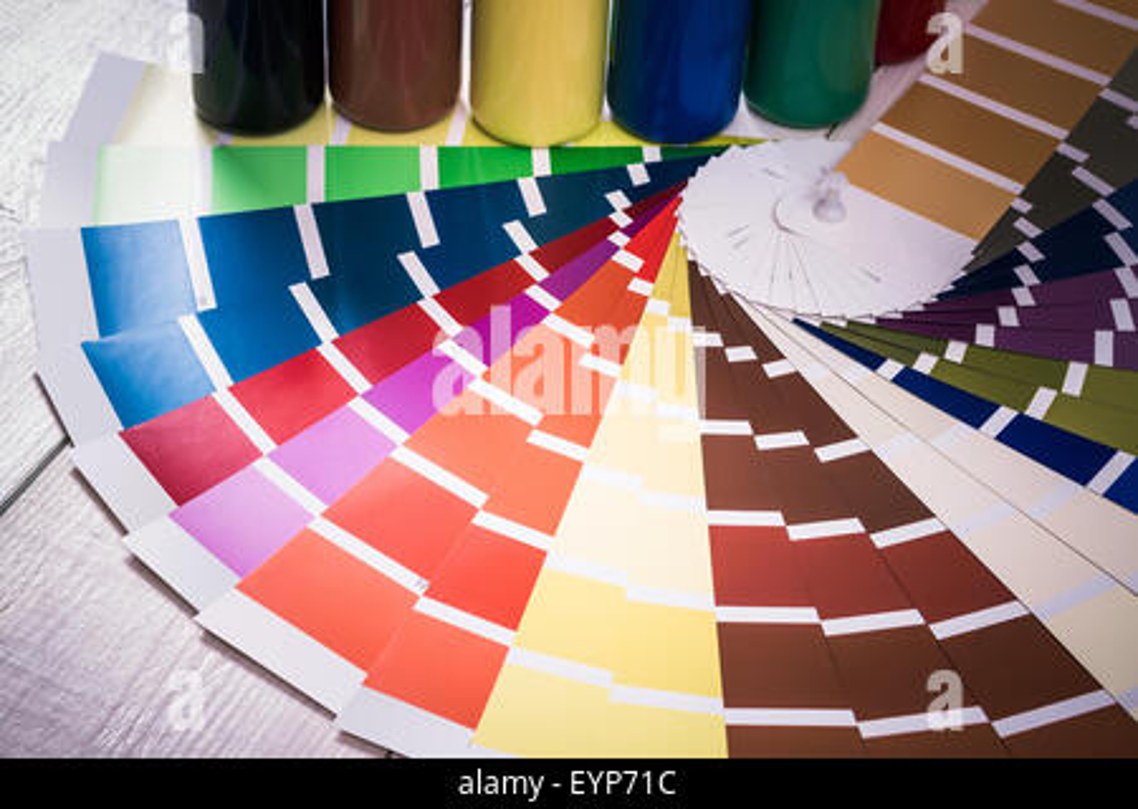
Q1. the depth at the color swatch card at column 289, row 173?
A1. ~67.7 centimetres

